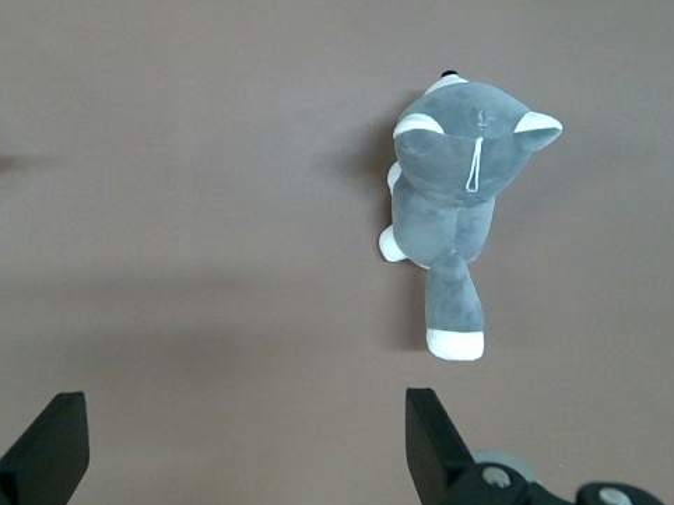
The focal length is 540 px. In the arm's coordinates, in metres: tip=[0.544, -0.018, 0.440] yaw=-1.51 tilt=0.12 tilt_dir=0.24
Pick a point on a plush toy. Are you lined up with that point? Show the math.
Plush toy: pixel (464, 140)
Where the gripper would land: (278, 255)
Gap right in the picture ≈ 0.159 m
Gap up in the picture ≈ 0.109 m
Picture right, in the arm's axes = (cos(yaw), sin(yaw)) = (cos(-1.51), sin(-1.51)) = (0.061, -0.998)
Picture up, in the arm's axes = (-sin(yaw), cos(yaw)) = (0.998, 0.061)
Move = gap right × picture right + gap up × picture up = 0.159 × (0.061, -0.998) + 0.109 × (0.998, 0.061) = (0.118, -0.152) m
New position = tip + move = (0.544, -0.018) + (0.118, -0.152) = (0.662, -0.170) m
Distance to move = √(0.118² + (-0.152)²) = 0.192 m
Lined up (within 0.02 m)? 0.192 ≥ 0.02, so no
